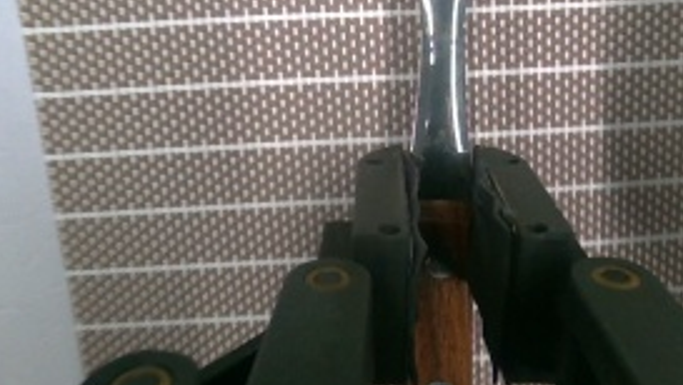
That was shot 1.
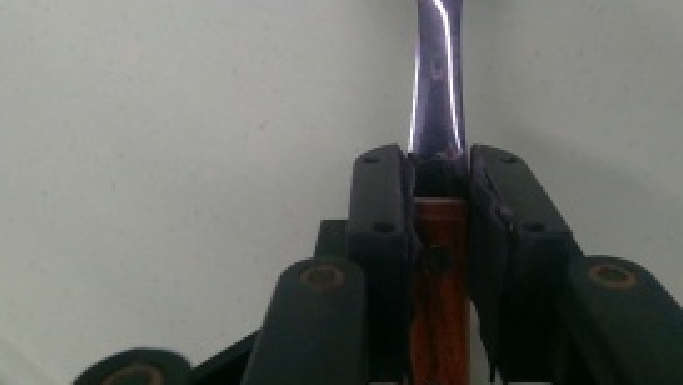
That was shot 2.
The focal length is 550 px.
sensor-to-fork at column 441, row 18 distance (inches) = 3.6
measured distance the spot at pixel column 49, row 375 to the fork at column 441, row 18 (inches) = 5.5
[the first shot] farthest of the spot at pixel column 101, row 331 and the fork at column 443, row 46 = spot at pixel column 101, row 331
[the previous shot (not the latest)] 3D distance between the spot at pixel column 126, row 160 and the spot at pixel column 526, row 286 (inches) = 3.4
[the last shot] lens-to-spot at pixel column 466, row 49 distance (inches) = 4.9
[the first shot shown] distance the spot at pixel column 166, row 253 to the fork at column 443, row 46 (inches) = 2.9
